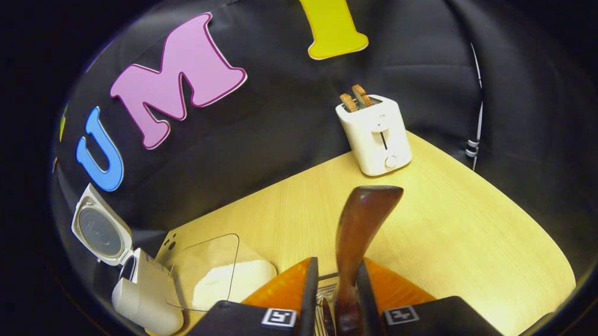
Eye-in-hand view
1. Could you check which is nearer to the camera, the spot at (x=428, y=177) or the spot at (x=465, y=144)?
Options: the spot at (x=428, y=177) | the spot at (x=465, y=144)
the spot at (x=428, y=177)
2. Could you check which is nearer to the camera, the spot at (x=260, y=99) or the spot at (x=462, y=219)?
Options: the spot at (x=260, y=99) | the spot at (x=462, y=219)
the spot at (x=462, y=219)
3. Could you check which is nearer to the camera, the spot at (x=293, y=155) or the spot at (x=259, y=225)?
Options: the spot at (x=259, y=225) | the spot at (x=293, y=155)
the spot at (x=259, y=225)
